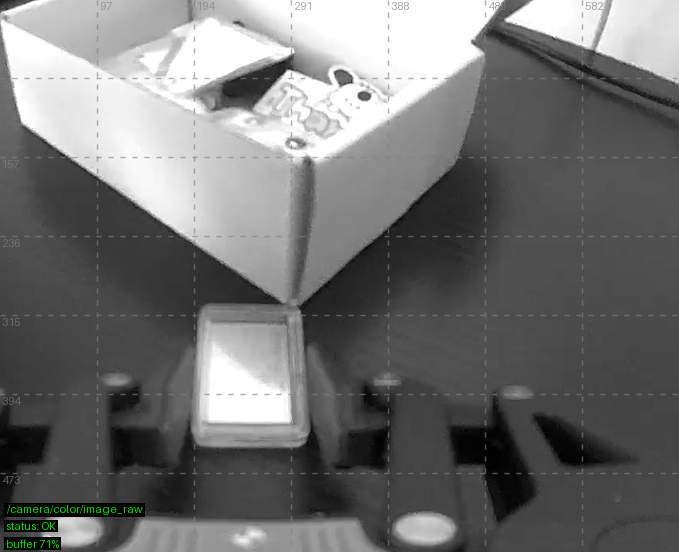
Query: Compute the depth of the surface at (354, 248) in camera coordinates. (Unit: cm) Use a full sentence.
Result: The depth of the surface at (354, 248) is 20.8 cm.
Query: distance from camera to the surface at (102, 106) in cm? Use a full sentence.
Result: The depth of the surface at (102, 106) is 19.5 cm.
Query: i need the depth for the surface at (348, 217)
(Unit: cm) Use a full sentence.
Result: The surface at (348, 217) appears at a camera distance of 18.8 cm.
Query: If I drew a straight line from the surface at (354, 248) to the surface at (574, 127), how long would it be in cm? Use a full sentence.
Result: Between the surface at (354, 248) and the surface at (574, 127), the distance is 18.1 cm.
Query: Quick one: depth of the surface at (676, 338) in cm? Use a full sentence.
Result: Relative to the camera, the surface at (676, 338) sits at a depth of 20.4 cm.
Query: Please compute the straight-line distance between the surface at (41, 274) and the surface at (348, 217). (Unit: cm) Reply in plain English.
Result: Straight-line distance, the surface at (41, 274) to the surface at (348, 217): 10.7 cm.
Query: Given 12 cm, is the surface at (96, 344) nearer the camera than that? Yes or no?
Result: no
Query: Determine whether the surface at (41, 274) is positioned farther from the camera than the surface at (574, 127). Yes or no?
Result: no
